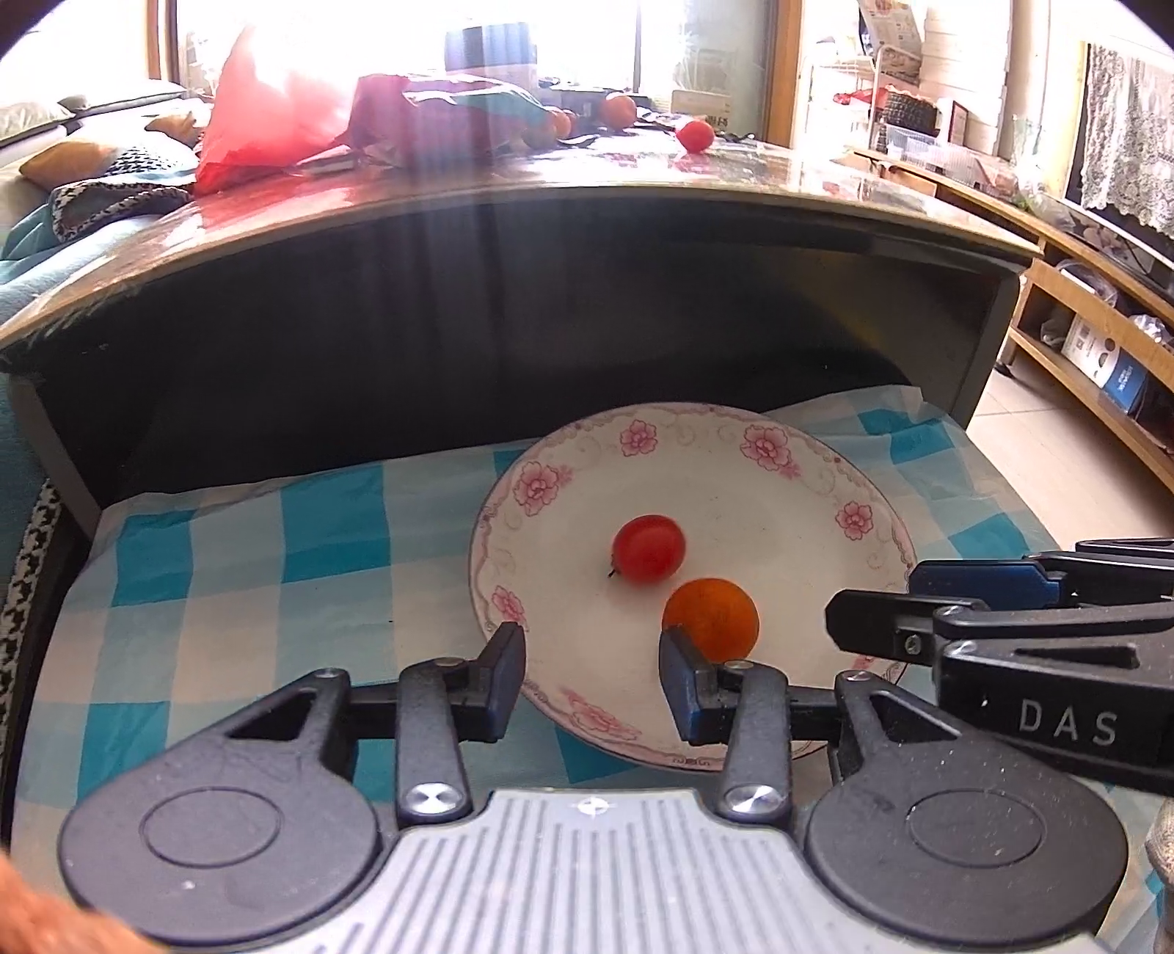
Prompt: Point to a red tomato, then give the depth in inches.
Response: 650,549, 9 in

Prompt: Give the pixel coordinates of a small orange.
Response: 712,618

